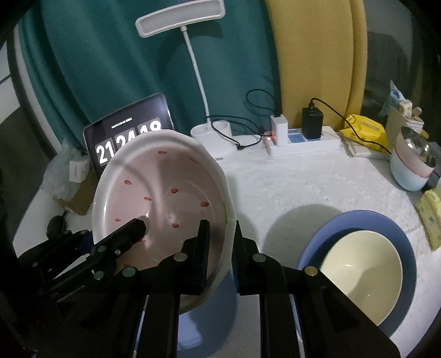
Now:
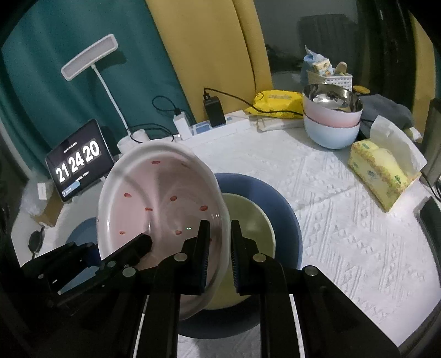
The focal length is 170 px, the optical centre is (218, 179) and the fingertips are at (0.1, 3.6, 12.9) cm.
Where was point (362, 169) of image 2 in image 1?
[426, 214]
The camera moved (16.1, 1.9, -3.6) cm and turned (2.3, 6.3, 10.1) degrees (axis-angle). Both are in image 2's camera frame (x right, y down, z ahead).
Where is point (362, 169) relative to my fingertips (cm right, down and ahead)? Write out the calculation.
Match in image 1: (426, 214)
Lens distortion: too large to triangulate
Estimated depth: about 19.6 cm
Right of the camera: about 22.8 cm
Down from the camera: about -1.6 cm
From the fingertips = (right, down, depth) - fingertips = (22.8, -1.6, 19.6) - (0.1, 3.6, 12.9) = (22.7, -5.2, 6.7) cm
Between the fingers? no
